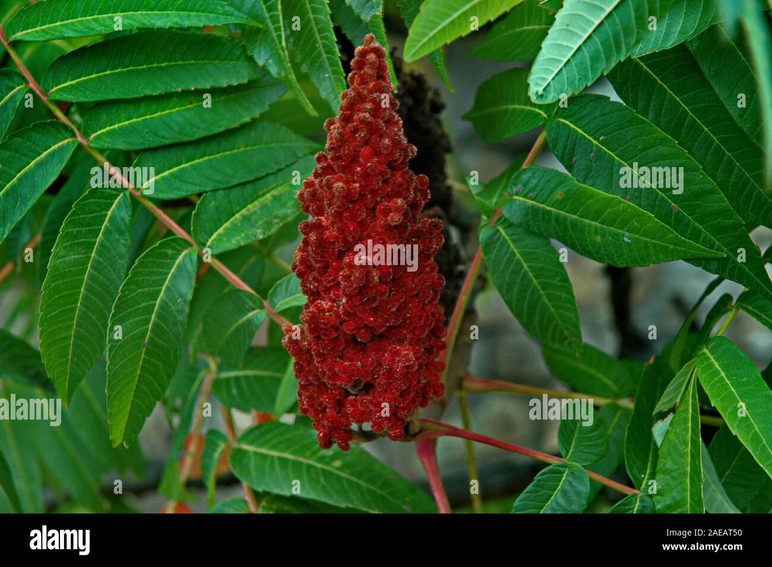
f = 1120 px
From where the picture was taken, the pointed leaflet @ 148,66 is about 479 millimeters away.
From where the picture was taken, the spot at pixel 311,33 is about 455 millimeters away.
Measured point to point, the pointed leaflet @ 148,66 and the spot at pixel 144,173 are 48 millimeters apart.
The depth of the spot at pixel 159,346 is 479 millimeters.
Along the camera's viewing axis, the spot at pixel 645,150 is 446 millimeters out.
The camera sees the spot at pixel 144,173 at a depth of 496 millimeters.
